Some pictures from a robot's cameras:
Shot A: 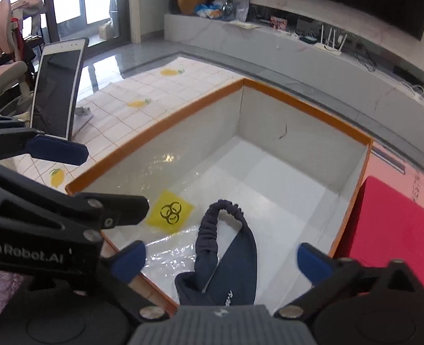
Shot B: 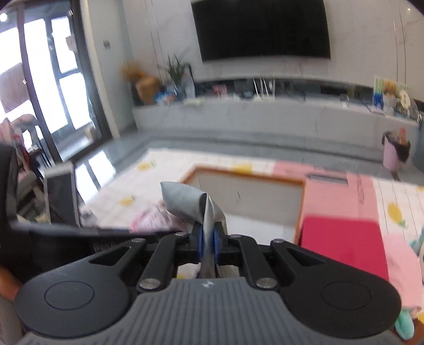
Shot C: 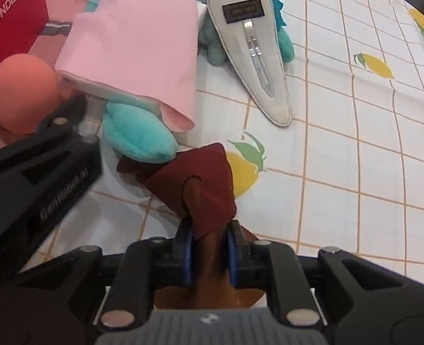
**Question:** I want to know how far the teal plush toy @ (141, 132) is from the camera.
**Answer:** 6.8 inches

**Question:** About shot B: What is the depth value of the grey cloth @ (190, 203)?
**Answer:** 5.6 inches

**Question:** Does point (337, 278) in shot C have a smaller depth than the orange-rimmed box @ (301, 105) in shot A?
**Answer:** yep

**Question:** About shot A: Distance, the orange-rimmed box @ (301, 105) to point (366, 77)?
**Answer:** 51.9 inches

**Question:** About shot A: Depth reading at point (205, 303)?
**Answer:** 8.1 inches

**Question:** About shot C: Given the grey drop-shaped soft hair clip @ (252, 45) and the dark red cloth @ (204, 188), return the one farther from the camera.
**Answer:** the grey drop-shaped soft hair clip

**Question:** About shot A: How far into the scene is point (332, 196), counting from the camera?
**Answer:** 12.6 inches

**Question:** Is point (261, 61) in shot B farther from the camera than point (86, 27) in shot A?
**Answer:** nope

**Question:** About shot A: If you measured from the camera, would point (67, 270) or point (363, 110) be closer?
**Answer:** point (67, 270)

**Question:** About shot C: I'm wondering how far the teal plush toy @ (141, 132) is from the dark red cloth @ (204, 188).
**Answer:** 2.4 inches

